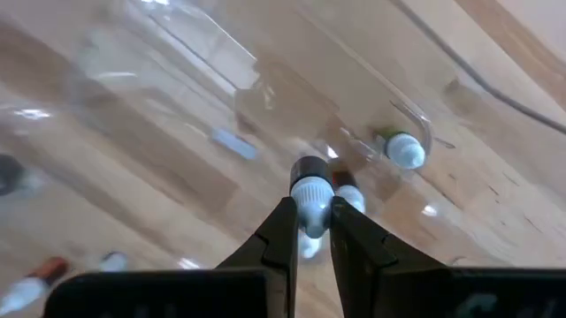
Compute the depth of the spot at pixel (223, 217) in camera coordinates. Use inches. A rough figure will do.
9 inches

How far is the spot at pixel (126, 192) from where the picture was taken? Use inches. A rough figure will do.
9 inches

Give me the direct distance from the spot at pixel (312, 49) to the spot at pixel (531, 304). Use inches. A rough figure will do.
7 inches

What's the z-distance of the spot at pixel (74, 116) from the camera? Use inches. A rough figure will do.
8 inches

